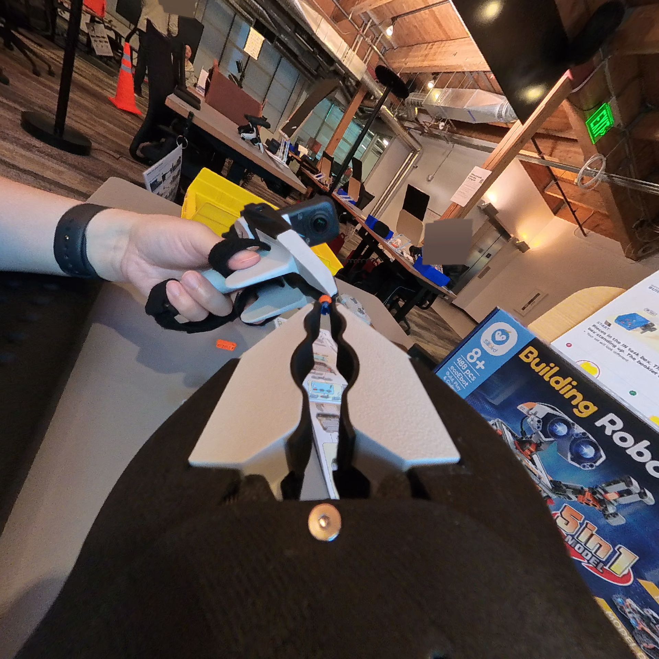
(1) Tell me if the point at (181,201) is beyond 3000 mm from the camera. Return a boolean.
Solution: false
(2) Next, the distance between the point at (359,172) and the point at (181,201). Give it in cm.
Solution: Close to 248.2 cm.
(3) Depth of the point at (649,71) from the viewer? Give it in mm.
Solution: The depth is 2836 mm.
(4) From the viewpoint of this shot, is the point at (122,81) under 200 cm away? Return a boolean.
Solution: false
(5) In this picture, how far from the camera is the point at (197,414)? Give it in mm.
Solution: That's 75 mm.
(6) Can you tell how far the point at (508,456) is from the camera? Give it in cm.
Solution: That's 6.5 cm.
